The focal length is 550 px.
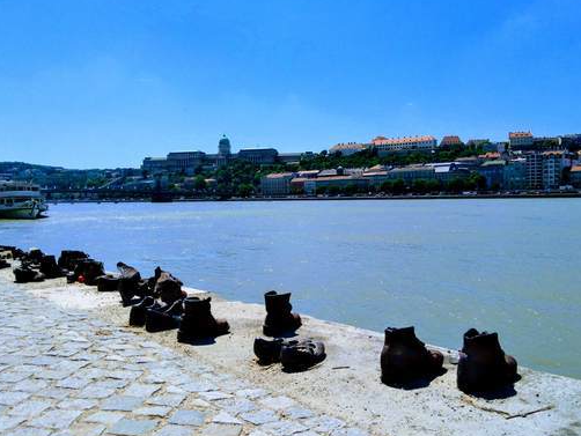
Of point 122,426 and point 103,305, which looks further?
point 103,305

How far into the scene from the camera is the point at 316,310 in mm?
12779

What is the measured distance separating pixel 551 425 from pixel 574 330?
6.92m

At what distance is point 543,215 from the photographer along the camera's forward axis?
53.8m

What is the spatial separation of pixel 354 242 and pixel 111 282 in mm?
21351

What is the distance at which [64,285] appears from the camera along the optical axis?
40.5 ft

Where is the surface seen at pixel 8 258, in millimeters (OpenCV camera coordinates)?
(-9318, 1338, 18402)

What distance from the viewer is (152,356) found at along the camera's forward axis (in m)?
6.41

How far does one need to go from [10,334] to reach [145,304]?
1874 mm

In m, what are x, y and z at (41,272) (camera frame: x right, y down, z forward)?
(-6.05, 1.32, 13.48)

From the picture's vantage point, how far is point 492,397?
500 cm

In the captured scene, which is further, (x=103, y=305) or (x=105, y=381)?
(x=103, y=305)

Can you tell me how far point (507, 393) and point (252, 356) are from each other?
114 inches

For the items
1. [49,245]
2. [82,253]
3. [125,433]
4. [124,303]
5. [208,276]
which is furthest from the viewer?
[49,245]

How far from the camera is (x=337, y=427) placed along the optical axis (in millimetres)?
4366

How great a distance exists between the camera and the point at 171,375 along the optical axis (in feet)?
18.6

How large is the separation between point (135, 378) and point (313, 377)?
1.79m

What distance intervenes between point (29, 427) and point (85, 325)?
3.93 metres

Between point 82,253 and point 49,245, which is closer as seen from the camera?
point 82,253

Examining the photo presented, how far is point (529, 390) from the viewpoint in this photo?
513cm

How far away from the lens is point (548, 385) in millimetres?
5229

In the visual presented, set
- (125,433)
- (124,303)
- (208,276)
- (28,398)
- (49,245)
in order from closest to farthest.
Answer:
(125,433) < (28,398) < (124,303) < (208,276) < (49,245)

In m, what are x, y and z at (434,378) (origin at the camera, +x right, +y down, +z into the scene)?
(1.48, 1.65, 5.60)
